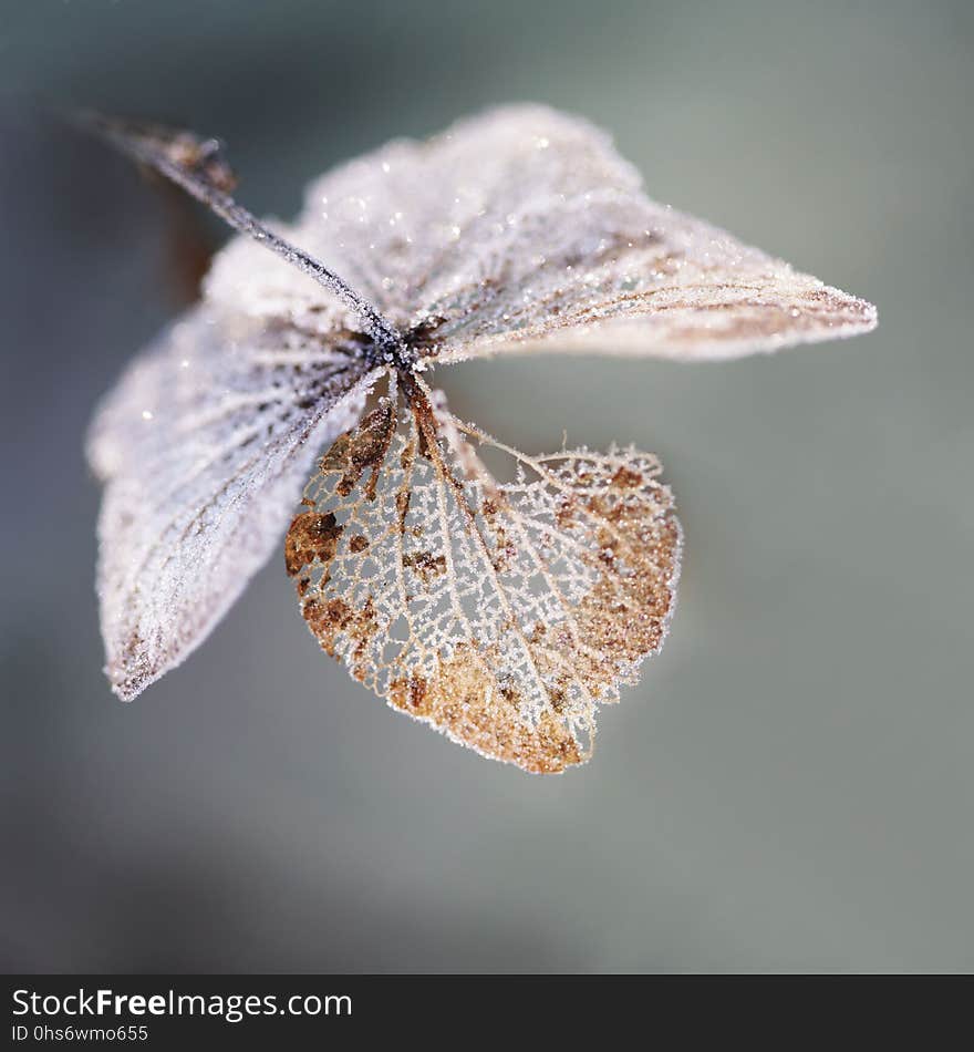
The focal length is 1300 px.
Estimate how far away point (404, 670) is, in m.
0.04
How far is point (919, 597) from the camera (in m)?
0.06
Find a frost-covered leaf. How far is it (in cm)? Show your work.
Pixel: (542, 250)
Opposite edges: (244, 245), (874, 311)
Size in the image = sqrt((874 - 244)**2 + (311 - 245)**2) = 633 px
Physical size ~ 2.2 cm
Depth = focal length * physical size / size in the image = 1300 * 2.2 / 633 = 4.5 cm
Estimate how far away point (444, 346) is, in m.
0.04
